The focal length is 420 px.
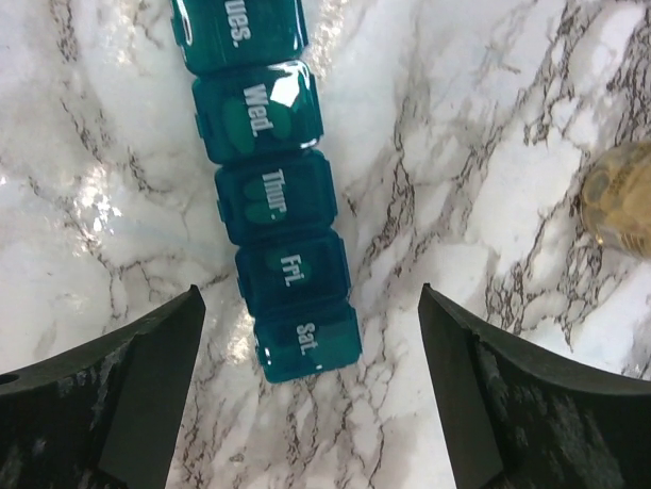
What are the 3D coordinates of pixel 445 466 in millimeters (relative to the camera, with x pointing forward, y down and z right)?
(220, 118, 64)

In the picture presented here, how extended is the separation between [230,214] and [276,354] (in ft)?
0.185

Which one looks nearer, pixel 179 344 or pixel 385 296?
pixel 179 344

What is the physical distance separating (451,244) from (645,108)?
4.07 inches

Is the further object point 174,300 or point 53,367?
point 174,300

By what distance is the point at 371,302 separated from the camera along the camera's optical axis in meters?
0.188

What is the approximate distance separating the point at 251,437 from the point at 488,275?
5.32 inches

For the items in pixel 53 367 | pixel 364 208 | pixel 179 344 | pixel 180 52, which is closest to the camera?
pixel 53 367

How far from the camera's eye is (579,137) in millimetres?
181

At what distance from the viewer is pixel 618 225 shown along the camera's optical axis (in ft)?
0.547

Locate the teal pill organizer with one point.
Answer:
(270,192)

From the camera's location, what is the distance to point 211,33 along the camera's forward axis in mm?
129

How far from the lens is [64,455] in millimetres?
71

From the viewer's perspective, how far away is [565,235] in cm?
19.3

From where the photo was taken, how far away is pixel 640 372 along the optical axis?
0.727 feet

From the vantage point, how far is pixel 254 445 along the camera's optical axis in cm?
19.9

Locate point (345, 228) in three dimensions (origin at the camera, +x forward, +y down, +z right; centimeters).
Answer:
(17.7, -0.7, 0.8)

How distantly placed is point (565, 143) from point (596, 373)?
136 mm
